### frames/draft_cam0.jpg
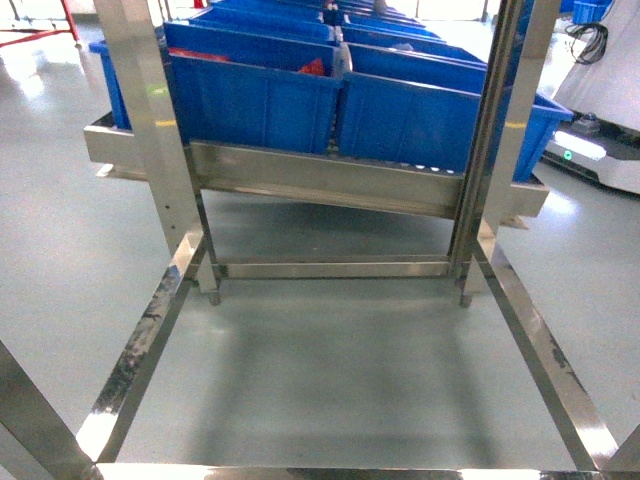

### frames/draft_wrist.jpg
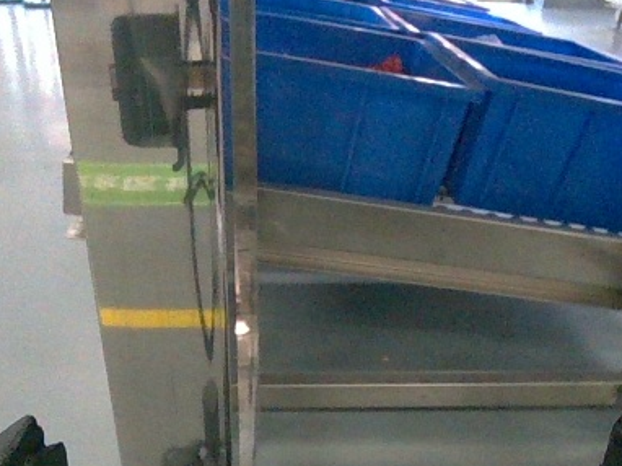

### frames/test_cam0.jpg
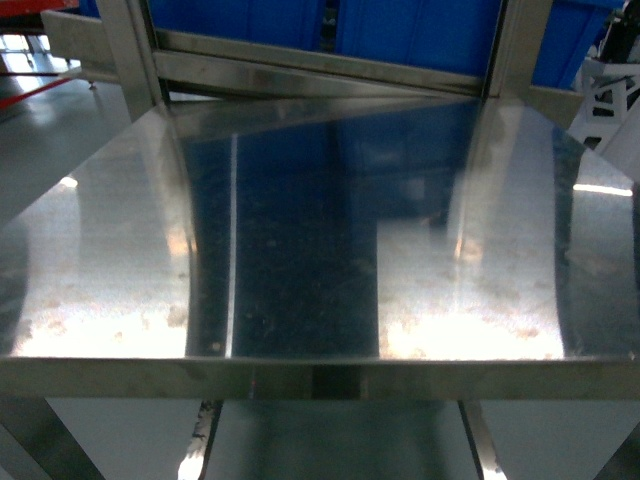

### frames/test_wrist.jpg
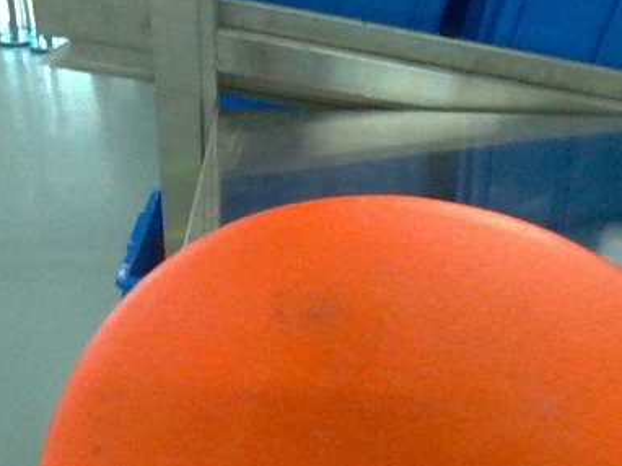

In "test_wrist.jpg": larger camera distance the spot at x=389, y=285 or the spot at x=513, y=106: spot at x=513, y=106
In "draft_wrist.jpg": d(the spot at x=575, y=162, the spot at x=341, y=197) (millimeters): 319
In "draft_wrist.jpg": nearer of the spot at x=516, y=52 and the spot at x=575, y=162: spot at x=575, y=162
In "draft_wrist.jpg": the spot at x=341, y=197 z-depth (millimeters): 839
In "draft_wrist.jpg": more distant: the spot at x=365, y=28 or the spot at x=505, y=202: spot at x=365, y=28
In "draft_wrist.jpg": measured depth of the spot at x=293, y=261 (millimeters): 870
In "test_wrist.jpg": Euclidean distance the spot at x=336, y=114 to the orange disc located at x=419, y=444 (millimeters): 645
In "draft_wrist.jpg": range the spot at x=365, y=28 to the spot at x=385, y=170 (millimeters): 340
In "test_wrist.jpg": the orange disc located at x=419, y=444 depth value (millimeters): 61
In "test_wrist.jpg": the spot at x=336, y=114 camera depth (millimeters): 691
